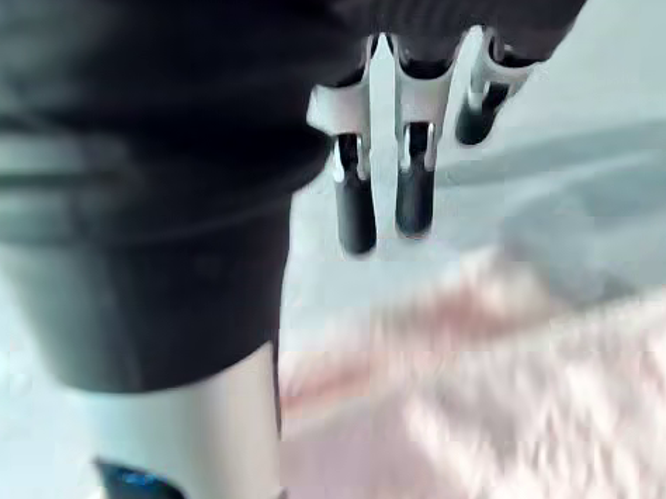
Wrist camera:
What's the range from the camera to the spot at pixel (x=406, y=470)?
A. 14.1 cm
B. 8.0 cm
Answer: A. 14.1 cm
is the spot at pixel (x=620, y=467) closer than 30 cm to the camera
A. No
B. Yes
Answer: B. Yes
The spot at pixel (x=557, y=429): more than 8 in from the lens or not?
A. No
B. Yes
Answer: A. No
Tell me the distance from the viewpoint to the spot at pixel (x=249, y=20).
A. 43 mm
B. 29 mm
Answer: A. 43 mm
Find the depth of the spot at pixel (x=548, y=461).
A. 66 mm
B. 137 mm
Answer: B. 137 mm
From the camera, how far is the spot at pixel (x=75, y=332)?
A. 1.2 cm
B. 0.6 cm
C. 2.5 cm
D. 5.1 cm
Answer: D. 5.1 cm
